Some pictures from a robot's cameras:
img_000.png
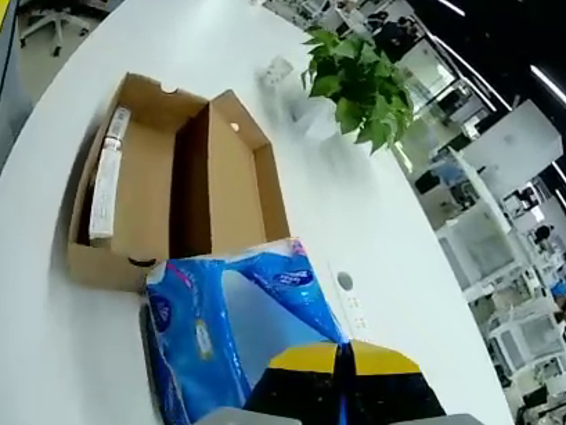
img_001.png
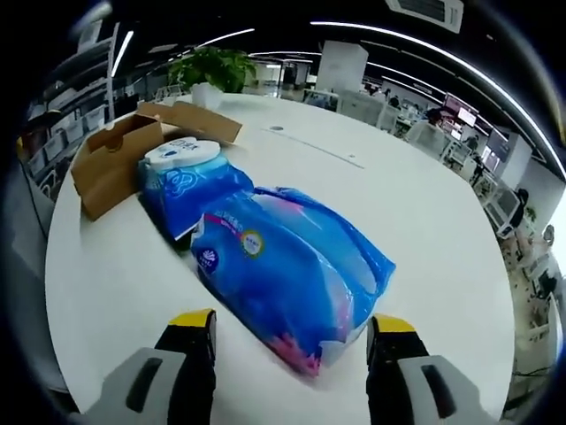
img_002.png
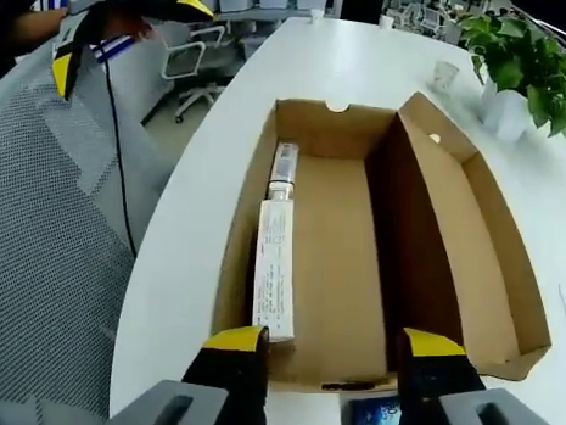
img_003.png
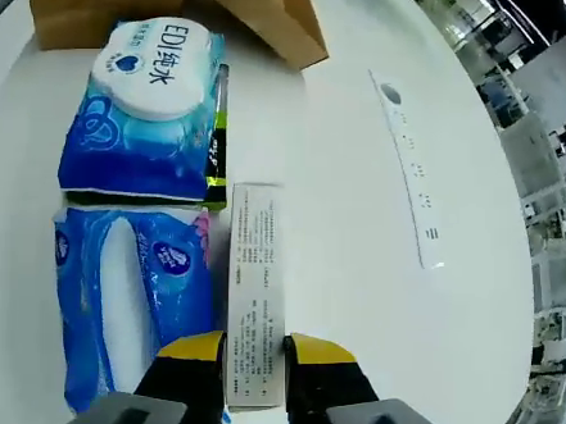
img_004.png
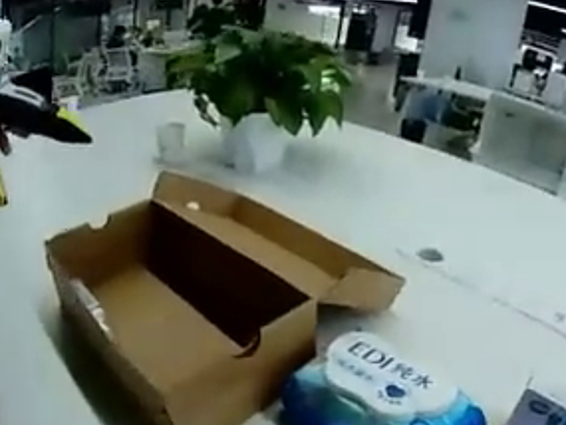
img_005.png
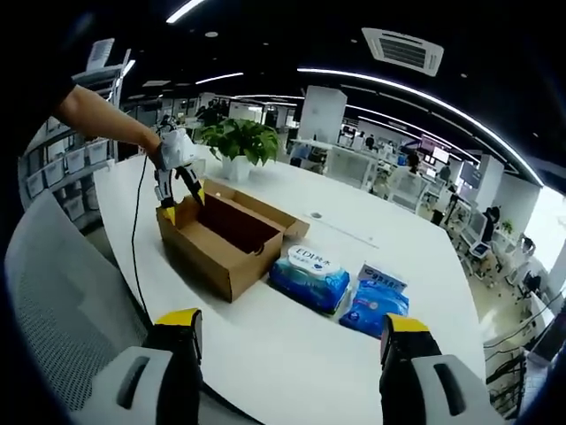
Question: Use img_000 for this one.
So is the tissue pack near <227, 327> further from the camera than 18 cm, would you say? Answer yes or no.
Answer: no

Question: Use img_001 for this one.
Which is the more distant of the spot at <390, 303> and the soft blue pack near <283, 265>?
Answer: spot at <390, 303>

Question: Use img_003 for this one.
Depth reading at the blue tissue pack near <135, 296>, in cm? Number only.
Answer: 10.0

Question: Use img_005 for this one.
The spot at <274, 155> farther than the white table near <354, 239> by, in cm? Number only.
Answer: 22.2

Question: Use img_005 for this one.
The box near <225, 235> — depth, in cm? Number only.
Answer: 47.2

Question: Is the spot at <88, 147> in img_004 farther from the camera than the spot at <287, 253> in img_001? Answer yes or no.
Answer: yes

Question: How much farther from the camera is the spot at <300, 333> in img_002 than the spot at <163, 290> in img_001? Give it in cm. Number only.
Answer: 8.5

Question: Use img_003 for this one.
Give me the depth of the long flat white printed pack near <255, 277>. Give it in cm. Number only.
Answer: 12.3

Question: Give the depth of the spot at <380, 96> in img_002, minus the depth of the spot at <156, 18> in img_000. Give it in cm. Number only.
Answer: -17.2

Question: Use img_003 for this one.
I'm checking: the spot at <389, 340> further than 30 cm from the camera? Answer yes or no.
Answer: no

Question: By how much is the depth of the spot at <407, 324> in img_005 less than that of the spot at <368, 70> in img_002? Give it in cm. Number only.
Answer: 51.4

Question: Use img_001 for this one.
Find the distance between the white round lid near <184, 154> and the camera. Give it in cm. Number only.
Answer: 14.5

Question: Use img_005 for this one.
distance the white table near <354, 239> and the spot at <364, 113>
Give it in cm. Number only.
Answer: 641.6

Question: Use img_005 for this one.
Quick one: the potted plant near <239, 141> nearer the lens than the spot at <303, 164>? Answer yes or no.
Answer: yes

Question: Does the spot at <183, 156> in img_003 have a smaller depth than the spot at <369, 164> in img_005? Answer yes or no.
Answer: yes

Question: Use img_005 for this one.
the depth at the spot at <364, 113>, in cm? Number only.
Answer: 514.8

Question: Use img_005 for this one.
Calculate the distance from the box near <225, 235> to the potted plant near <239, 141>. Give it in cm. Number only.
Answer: 45.8

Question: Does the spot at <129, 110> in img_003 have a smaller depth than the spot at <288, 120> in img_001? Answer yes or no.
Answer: yes

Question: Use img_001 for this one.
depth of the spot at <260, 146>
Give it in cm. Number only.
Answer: 34.5

